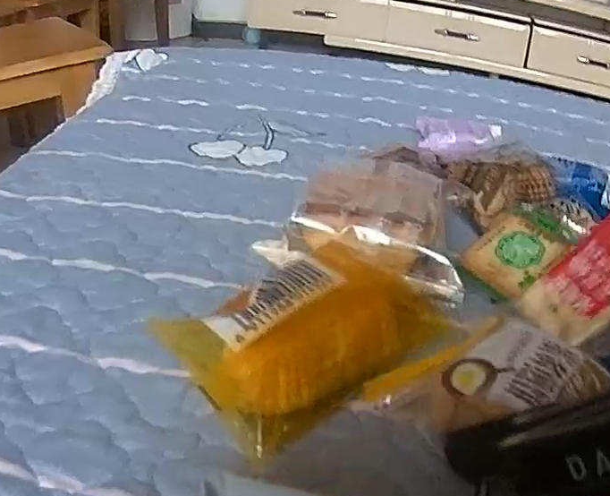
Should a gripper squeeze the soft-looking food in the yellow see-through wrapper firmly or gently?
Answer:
Gently
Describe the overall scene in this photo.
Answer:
An assortment of packaged snacks is piled on a blue-grey quilted cover with pale wavy stripes. Pale drawers with metal handles stand in the background, and a wooden piece of furniture is at the upper left. A dark object with pale lettering is partly visible at the lower right.
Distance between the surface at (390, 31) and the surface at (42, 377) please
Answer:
243.8 cm.
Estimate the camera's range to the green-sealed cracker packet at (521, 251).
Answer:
29.1 cm.
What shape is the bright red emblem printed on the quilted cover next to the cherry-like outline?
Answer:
There is no bright red emblem there; the cherry-like motif on the quilted cover is filled in white.
